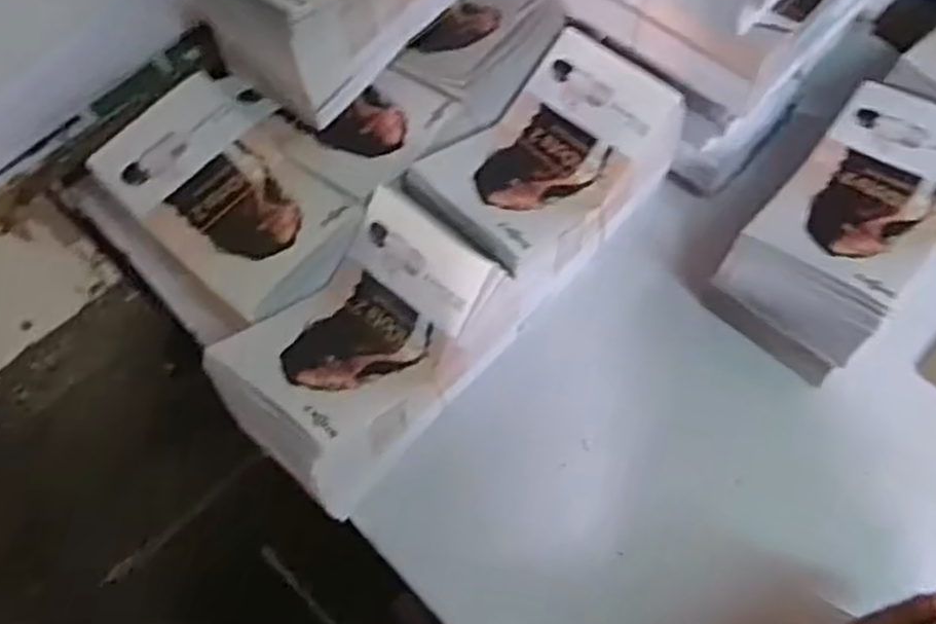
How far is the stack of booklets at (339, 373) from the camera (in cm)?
51.4
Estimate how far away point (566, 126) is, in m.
0.522
